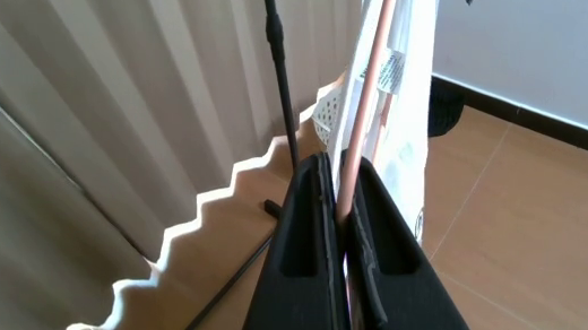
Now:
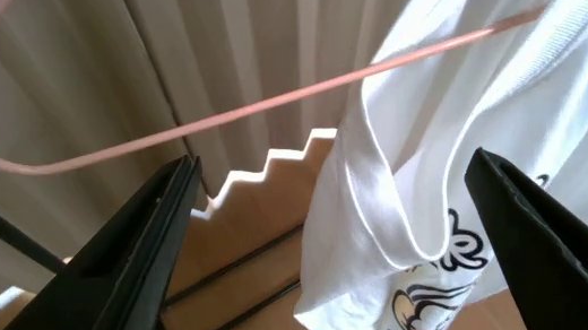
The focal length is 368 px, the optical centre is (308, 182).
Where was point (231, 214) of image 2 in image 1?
[179, 270]
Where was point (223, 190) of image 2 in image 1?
[163, 251]
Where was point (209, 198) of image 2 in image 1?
[152, 263]
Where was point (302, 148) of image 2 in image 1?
[228, 184]
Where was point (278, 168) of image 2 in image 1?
[211, 210]
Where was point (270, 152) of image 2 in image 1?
[198, 197]
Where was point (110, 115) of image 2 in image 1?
[14, 214]
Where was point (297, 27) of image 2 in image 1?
[180, 74]
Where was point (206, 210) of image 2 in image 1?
[151, 277]
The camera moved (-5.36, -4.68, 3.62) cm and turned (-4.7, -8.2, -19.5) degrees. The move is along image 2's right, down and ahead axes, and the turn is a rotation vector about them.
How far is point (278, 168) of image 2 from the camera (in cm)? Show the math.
Same point in image 1: (211, 210)
Lens distortion: small
Without the rotation = (211, 210) rotated by (4.7, 8.2, 19.5) degrees = (266, 156)
Disparity in x = 266 - 278 = -12 px
Pixels from centre = 266 - 308 = -42 px
Depth = (focal length * move right - pixels from centre * move ahead) / disparity = (368 * (-5.36) - (-42) * 3.62) / (-12) = (-1972.48 - (-152.04)) / (-12) = -1820.44 / (-12) = 151.7 cm
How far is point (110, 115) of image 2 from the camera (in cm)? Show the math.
Same point in image 1: (14, 214)
Lens distortion: too large to triangulate
Depth by eye: about 93.6 cm
